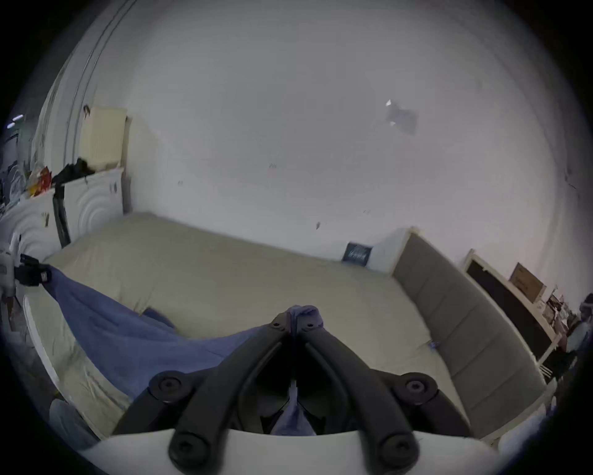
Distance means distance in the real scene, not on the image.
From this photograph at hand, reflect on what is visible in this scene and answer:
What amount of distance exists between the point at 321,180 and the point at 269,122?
45.9 cm

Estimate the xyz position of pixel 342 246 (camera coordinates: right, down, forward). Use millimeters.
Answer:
(295, 53, 1106)

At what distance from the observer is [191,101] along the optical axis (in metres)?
0.80

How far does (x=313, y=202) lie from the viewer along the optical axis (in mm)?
1017

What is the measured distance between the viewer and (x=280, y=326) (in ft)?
0.29

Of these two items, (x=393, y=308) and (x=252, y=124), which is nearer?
(x=393, y=308)

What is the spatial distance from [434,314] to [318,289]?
565 mm

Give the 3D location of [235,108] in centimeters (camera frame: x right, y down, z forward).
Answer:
(-36.4, -77.4, 82.9)

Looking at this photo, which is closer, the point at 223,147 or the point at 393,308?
the point at 393,308

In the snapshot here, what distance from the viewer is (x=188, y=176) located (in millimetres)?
991

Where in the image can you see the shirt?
(129, 334)

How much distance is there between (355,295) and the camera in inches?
31.74

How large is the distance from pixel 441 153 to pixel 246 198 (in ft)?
4.41

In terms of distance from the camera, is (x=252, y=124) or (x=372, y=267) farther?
(x=372, y=267)

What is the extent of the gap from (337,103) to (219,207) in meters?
0.96

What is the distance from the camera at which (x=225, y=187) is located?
1011 mm

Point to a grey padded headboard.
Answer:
(465, 324)

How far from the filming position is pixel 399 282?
0.93 meters

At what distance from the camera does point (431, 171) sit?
879 mm
